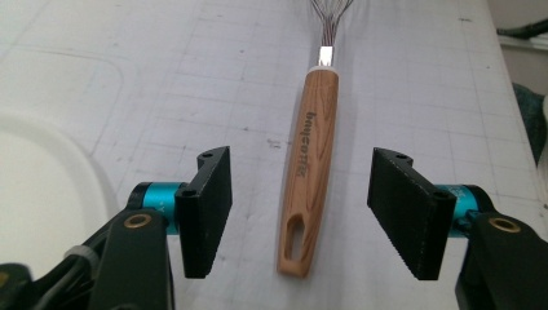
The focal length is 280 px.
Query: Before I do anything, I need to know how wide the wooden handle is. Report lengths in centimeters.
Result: about 2.1 centimeters
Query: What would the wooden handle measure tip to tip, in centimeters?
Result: about 11.8 centimeters
